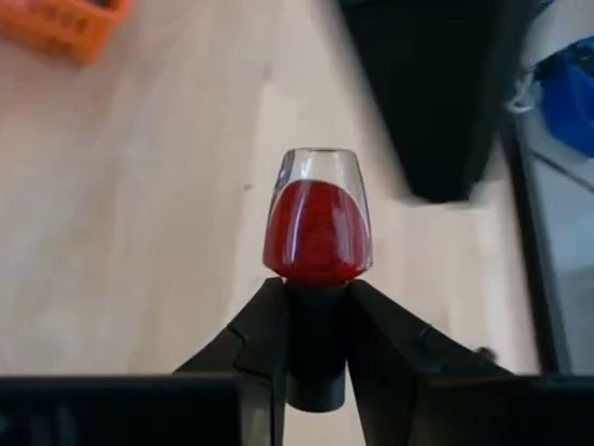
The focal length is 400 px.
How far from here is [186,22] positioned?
27.7 centimetres

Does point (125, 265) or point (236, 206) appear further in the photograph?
point (236, 206)

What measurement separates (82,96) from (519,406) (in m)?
0.249

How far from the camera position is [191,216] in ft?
0.766

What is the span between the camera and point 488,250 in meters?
0.379

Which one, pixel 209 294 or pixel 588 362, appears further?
pixel 588 362

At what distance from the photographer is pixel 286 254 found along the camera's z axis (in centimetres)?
9.1

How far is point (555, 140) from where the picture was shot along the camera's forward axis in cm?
254.2

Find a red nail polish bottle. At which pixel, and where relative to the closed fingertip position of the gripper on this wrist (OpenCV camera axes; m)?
(317,229), offset (0.001, -0.017, -0.017)

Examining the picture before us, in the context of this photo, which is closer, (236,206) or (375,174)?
(236,206)

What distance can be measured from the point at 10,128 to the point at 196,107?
10.6cm

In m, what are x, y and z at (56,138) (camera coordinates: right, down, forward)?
(-0.129, -0.046, 0.206)

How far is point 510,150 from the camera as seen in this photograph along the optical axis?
45.8 cm

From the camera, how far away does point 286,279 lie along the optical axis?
3.70 inches

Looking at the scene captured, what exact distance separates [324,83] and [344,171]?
250 millimetres

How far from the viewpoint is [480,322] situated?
34.1 cm

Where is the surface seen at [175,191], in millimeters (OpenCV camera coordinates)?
(-73, -19, 233)

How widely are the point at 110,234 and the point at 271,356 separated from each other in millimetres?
172
